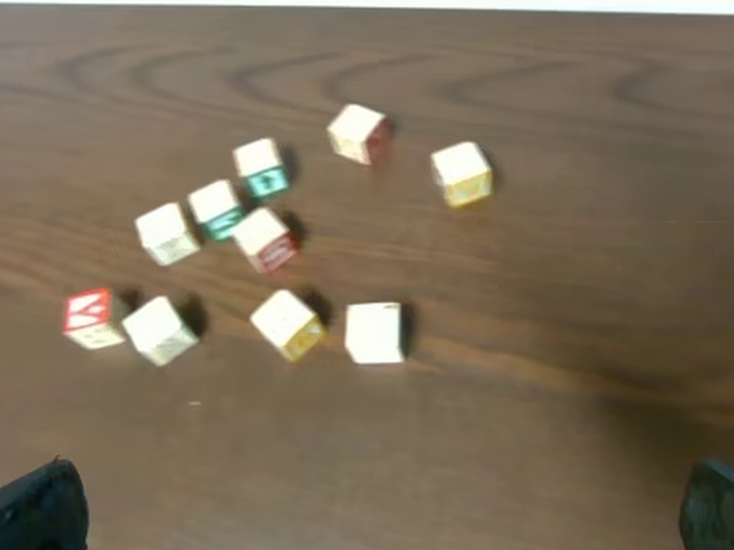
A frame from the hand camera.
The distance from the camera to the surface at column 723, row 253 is 38.8cm.
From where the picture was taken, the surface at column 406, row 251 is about 43.6cm away.
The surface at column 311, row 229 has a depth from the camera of 46.2cm.
